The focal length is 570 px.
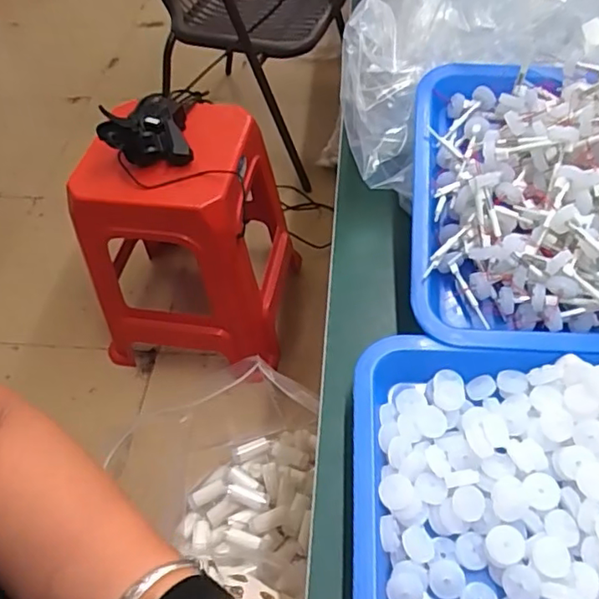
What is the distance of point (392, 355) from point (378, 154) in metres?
0.203

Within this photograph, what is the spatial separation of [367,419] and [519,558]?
11.7 cm

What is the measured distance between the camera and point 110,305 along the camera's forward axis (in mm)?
1172

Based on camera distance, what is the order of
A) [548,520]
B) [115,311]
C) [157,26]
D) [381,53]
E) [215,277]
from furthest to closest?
[157,26] → [115,311] → [215,277] → [381,53] → [548,520]

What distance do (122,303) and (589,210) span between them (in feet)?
3.147

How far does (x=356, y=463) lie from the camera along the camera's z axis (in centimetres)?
36.0

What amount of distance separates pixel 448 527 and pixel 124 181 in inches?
32.15

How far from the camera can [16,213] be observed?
1706mm

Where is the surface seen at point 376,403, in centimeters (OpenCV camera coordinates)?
(5.3, 7.2, 39.2)

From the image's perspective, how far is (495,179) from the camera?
43.5 centimetres

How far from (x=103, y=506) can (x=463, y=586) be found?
20.9 centimetres

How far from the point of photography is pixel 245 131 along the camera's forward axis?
113.2 cm

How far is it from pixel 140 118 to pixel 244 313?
413 millimetres

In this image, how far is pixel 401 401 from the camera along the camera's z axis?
15.42 inches

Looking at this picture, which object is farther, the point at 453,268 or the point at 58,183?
the point at 58,183

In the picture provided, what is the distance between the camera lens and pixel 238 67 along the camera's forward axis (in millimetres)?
2218

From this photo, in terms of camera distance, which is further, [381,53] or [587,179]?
[381,53]

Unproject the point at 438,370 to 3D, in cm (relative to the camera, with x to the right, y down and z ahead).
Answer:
(10.0, 5.1, 40.9)

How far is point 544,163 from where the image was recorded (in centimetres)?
42.6

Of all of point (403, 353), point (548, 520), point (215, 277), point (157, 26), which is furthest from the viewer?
point (157, 26)

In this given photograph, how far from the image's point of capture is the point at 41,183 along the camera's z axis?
1.705 metres

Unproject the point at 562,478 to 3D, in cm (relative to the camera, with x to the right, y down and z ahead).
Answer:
(16.5, 11.2, 35.6)

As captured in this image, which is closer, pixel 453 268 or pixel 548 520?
pixel 548 520
